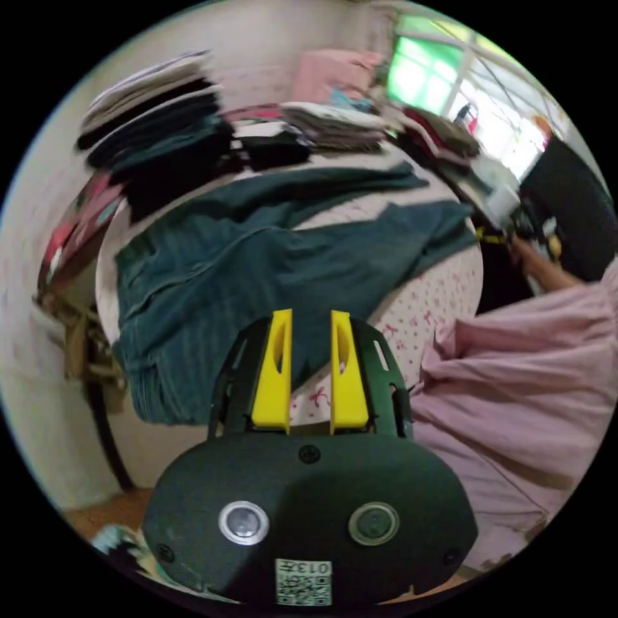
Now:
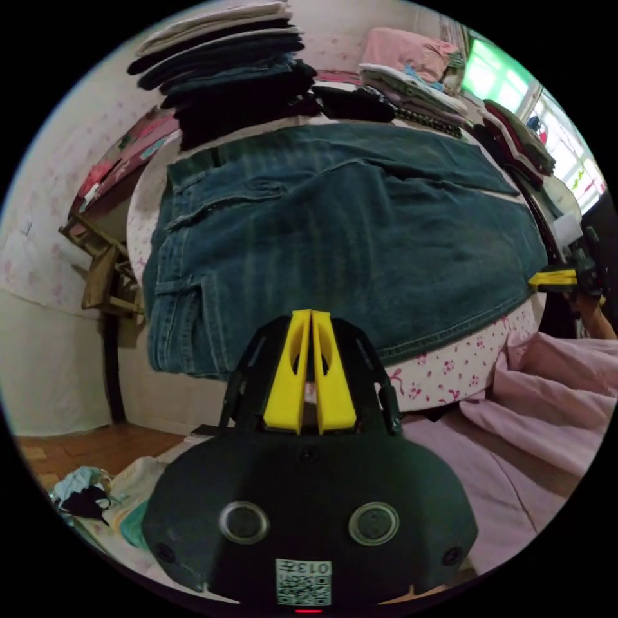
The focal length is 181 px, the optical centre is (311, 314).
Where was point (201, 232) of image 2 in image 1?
[149, 318]
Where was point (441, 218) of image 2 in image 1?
[340, 252]
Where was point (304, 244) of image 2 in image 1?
[222, 315]
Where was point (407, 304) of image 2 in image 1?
[311, 342]
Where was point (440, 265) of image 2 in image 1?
[339, 298]
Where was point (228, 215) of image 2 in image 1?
[165, 301]
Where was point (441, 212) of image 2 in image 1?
[340, 246]
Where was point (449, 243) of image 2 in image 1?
[348, 274]
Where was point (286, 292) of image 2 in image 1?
[214, 356]
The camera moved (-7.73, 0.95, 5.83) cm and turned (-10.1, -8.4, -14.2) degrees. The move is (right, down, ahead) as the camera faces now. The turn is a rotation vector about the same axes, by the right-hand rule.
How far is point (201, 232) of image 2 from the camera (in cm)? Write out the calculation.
In image 1: (149, 318)
Lens distortion: too large to triangulate
Estimated depth ≈ 19.7 cm
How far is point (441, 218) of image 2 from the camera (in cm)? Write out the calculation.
In image 1: (340, 252)
Lens distortion: too large to triangulate
Estimated depth ≈ 21.4 cm
